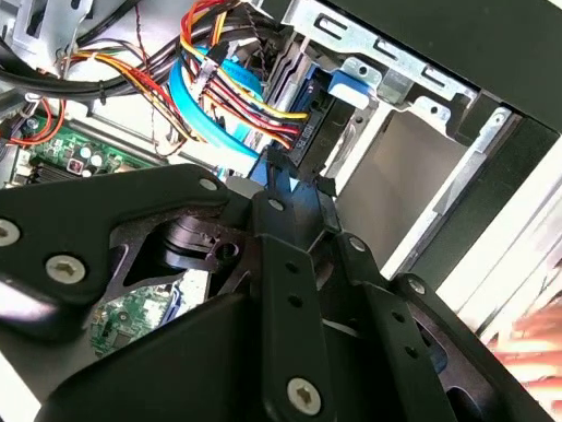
(1) Determine the distance from the point at (x=225, y=19) to the point at (x=514, y=207). In centimeters, please.
Solution: 30.5
(2) Quick check: how far is the point at (x=405, y=341) from the point at (x=187, y=405)? In centimeters, please.
Solution: 4.6
(3) Give the depth of the point at (x=139, y=260) relative to the camera. In centimeters, please.
Solution: 10.3
